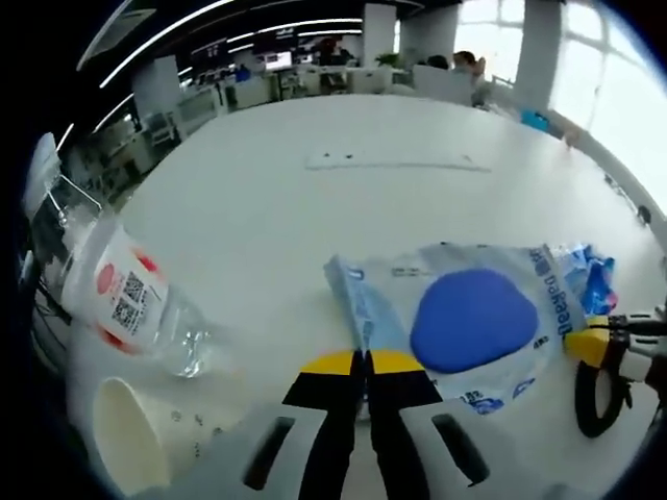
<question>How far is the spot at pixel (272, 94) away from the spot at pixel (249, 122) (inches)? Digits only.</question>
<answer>150.9</answer>
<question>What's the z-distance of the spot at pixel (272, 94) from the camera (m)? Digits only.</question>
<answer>3.016</answer>
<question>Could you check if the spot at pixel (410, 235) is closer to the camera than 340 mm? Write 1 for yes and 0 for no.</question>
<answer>1</answer>
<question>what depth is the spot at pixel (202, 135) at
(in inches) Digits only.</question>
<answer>18.5</answer>
